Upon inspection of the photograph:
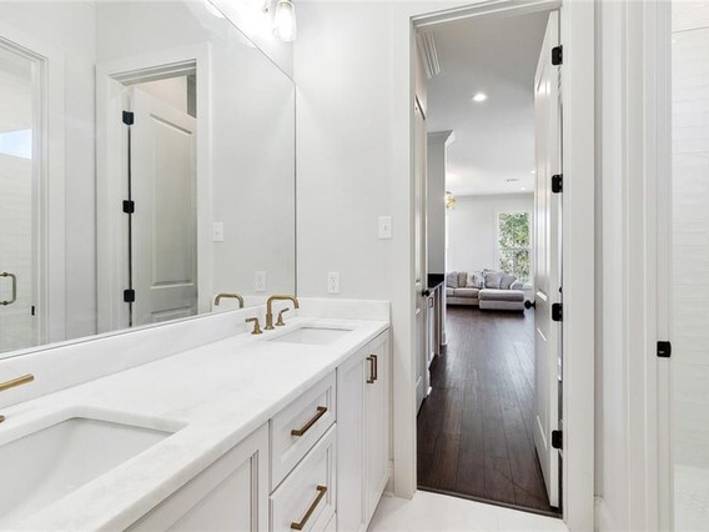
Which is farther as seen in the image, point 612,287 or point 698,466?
point 698,466

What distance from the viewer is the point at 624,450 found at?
1.31 metres

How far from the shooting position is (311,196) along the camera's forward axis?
1967 mm

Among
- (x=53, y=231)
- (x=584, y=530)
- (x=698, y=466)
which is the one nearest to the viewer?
(x=53, y=231)

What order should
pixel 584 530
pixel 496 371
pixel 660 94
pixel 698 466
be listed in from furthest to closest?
pixel 496 371 > pixel 698 466 > pixel 584 530 > pixel 660 94

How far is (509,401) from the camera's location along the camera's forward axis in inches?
116

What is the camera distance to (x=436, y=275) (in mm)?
4698

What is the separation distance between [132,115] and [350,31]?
3.95 feet

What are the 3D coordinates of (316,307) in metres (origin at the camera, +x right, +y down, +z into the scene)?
(-0.20, 0.22, 1.95)

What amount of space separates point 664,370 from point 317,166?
1.69m

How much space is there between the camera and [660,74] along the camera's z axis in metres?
1.20

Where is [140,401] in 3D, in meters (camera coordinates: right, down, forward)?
(-0.47, 0.30, 0.82)

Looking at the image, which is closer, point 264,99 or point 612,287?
point 612,287

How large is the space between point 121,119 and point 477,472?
2.25 m

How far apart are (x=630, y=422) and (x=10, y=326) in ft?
6.13

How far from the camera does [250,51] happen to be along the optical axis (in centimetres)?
174

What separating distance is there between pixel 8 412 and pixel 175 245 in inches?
27.9

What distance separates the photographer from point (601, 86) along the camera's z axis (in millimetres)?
1491

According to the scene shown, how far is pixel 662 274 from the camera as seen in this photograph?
3.99ft

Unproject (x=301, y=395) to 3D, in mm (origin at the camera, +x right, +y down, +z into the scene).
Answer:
(-135, 333, 946)

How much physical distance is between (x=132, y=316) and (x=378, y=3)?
1.78m

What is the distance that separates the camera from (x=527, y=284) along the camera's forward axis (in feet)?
28.8
